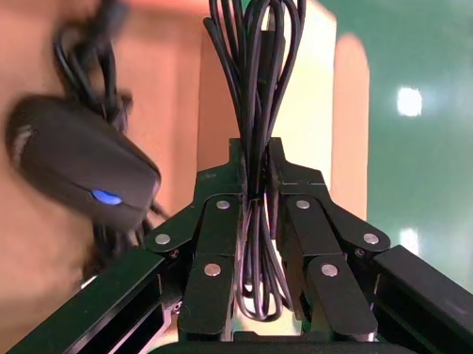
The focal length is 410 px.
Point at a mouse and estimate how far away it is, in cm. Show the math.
Pixel: (75, 159)
Edge pixels: (8, 115), (150, 204)
Size in the image = √((150 − 8)² + (204 − 115)²) = 168 px
Real size ≈ 10.3 cm
Distance = focal length × real size ÷ size in the image = 410 × 10.3 ÷ 168 = 25.1 cm
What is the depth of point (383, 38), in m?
0.508
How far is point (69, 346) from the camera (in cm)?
7.2
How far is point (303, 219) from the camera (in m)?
0.108
